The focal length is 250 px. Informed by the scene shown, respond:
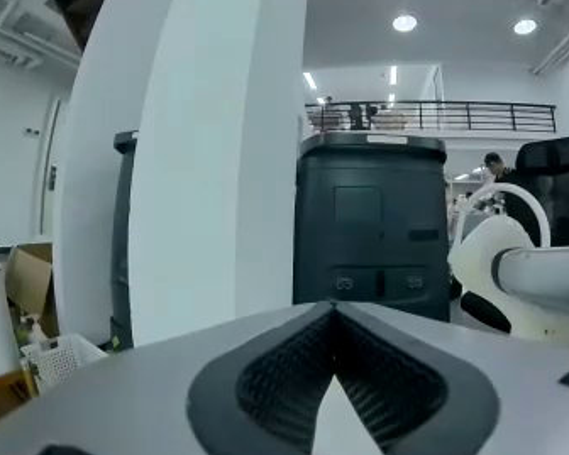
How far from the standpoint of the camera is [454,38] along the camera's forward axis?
403.4cm

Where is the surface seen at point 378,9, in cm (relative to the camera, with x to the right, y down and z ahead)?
(183.3, -457.2, 387.9)

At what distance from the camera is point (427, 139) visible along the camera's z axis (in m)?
0.686

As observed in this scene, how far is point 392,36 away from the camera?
452.0 centimetres

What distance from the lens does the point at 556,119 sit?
3.631 metres

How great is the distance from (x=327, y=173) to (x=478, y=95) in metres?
6.413

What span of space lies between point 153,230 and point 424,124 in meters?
6.268

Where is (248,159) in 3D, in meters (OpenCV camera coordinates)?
(-0.052, -0.092, 0.347)

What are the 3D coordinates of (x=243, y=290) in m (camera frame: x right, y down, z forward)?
(-0.058, 0.087, 0.360)

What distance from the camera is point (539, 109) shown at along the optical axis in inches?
150.69

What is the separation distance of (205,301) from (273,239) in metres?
0.155

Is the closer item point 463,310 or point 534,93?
point 463,310

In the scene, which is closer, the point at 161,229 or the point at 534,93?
the point at 161,229

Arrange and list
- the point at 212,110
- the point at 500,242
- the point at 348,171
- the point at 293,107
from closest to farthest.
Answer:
the point at 500,242 → the point at 212,110 → the point at 293,107 → the point at 348,171

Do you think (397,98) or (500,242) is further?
(397,98)

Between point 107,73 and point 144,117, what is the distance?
0.896 meters

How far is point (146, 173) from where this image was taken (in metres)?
0.380

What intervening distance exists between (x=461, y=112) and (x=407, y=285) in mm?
6116

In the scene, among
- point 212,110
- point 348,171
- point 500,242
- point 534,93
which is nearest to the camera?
point 500,242

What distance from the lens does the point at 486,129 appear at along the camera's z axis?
4477mm

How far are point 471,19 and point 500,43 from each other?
1144mm

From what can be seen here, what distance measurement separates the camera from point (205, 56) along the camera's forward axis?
0.340 metres

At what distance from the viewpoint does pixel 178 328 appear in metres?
0.370
